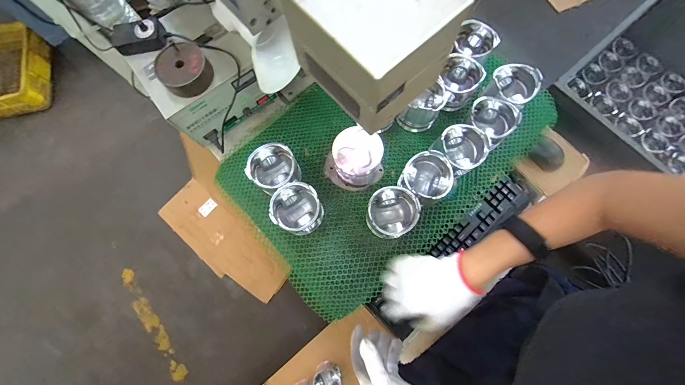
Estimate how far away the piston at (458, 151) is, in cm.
59.6
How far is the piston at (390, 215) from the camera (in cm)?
56.7
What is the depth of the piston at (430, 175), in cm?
57.9
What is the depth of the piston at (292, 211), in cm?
57.8
